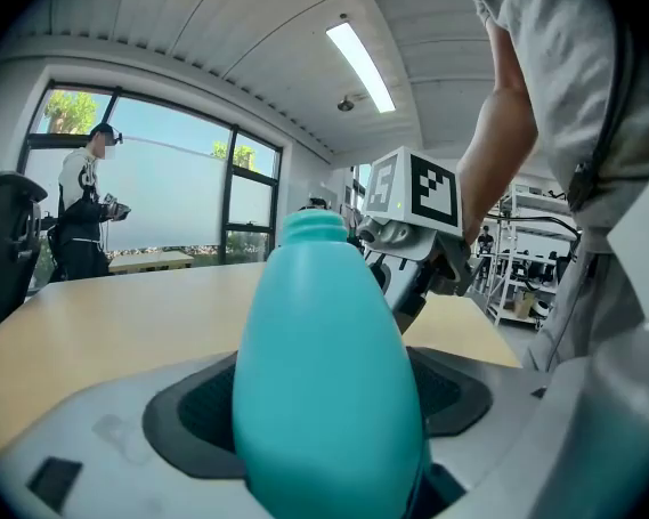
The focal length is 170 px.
Input: What's the as-the-crow-flies distance from the surface at column 266, row 156 to the surface at column 439, row 157? Answer in m. A rough figure will do. Just the number.
Output: 3.0
Input: Tell me the distance from the camera to the surface at column 230, row 321. Answer in m. A rough figure will do. Just the number.
Output: 0.3
Input: Not the pixel distance, the real one: how far is the surface at column 212, row 129 from the surface at column 300, row 112? Answer in m. A rough figure will do. Just the number.
Output: 1.3
Input: From the camera, how far is the surface at column 266, row 156? Answer in m. A rough figure will do. Just the number.
Output: 2.7
Input: Say the depth of the surface at column 439, row 157. Answer in m. A rough figure will do. Just the number.
Output: 2.4
